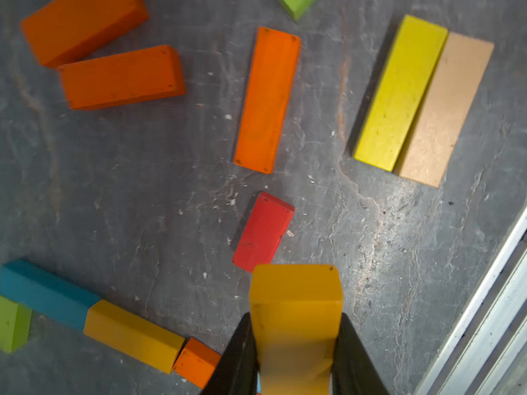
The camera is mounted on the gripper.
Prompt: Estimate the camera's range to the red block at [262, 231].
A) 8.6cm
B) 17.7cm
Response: B)

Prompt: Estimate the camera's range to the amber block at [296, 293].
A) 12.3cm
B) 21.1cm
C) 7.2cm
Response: C)

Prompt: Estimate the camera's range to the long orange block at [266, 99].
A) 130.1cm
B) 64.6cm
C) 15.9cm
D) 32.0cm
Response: C)

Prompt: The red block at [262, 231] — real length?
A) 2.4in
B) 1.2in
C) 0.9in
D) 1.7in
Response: A)

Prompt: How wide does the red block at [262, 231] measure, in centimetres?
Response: 2.9cm

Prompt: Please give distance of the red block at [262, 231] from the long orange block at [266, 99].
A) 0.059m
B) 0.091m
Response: B)

